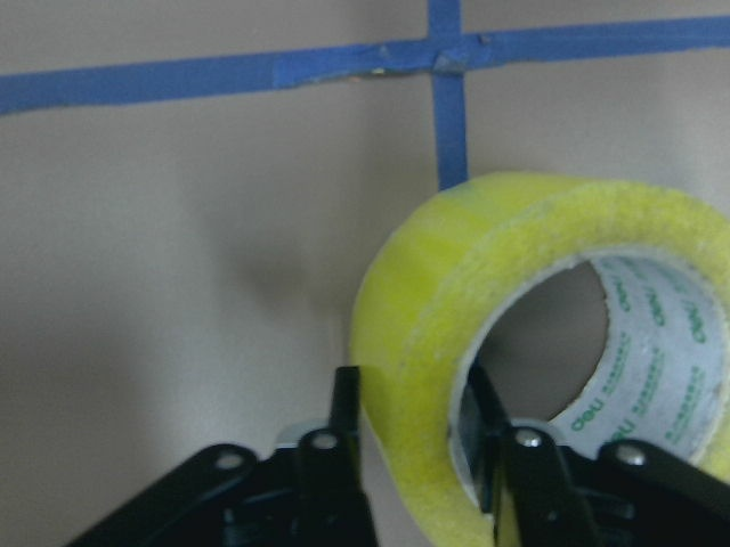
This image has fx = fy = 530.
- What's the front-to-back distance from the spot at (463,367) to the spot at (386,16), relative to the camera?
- Just about 26 millimetres.
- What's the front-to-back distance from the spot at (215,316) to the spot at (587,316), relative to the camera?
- Just about 26 millimetres.
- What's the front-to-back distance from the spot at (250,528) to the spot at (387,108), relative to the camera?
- Just about 51 millimetres.
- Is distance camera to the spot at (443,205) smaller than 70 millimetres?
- no
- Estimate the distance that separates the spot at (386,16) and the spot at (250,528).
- Around 130 millimetres, point to point.
